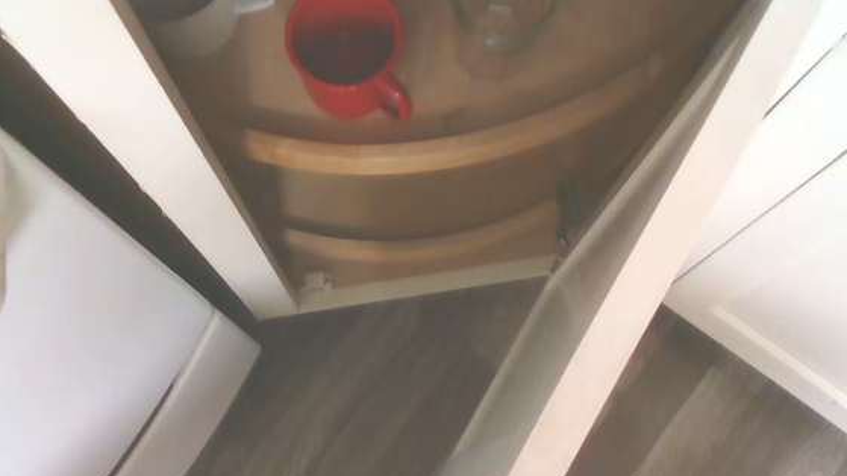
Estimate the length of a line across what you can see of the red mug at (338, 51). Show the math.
Real size ~ 8.6 cm
Endpoints: (291, 57), (402, 44)
Apparent size = sqrt((402 - 291)**2 + (57 - 44)**2) = 112 px
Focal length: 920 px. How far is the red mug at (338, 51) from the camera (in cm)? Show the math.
Depth = focal length * real size / apparent size = 920 * 8.6 / 112 = 70.6 cm
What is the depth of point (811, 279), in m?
0.86
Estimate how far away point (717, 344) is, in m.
1.17
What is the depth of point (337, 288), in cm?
114.1
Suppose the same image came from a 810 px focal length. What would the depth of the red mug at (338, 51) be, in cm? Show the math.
Depth = focal length * real size / apparent size = 810 * 8.6 / 112 = 62.2 cm
